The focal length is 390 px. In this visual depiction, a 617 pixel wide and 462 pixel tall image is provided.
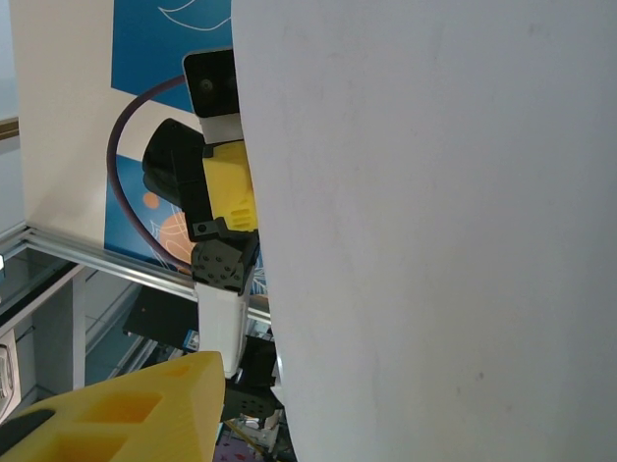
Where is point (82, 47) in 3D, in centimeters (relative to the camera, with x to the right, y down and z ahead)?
(-38.2, -31.0, 64.4)

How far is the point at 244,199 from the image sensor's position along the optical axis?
0.21m

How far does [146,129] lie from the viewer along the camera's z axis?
2.233 ft

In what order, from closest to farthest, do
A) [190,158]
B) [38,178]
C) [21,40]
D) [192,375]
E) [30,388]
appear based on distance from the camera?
[192,375] → [190,158] → [21,40] → [38,178] → [30,388]

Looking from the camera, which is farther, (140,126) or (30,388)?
(30,388)

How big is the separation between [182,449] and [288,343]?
0.14 meters

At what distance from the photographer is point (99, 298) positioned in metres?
4.23

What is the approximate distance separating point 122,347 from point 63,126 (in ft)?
14.01

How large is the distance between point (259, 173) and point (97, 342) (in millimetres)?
4904

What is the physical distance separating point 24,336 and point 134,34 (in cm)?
382.9

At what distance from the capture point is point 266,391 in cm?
51.9

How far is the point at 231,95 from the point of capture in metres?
0.27

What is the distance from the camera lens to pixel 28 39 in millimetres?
657

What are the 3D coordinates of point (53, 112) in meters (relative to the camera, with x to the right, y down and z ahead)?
(-0.478, -0.223, 0.715)

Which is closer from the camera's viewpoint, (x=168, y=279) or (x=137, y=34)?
(x=137, y=34)

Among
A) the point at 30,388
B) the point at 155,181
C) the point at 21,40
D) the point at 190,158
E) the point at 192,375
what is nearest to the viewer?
the point at 192,375

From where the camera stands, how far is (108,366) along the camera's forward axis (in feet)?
13.87

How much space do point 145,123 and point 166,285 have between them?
1.170 feet

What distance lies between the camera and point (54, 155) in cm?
76.1

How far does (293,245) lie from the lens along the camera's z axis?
180 mm

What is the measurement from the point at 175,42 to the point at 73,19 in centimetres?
18.7

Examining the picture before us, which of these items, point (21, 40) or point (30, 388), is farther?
point (30, 388)

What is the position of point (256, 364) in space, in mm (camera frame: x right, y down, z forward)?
(-73, 190, 547)
